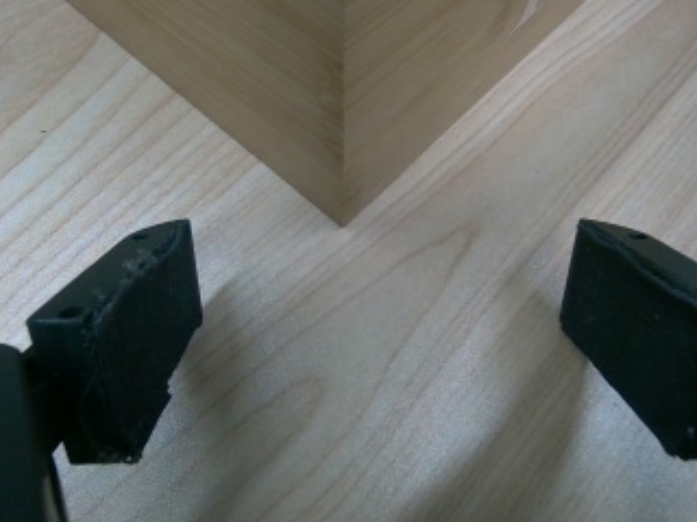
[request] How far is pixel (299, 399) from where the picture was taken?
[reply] Around 95 millimetres.
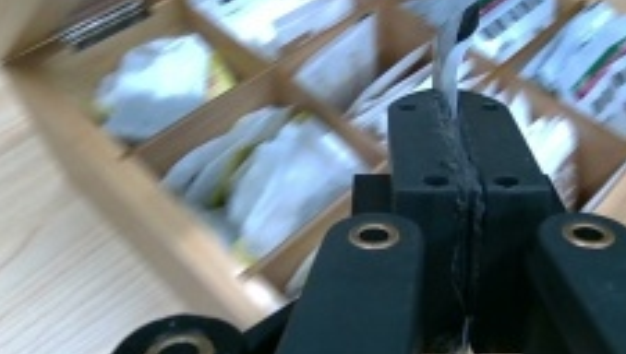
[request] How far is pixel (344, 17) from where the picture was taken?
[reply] Around 296 millimetres.
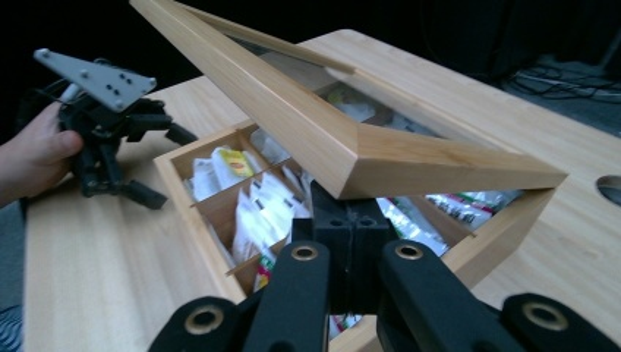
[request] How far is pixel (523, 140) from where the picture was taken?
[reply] Around 376 millimetres.
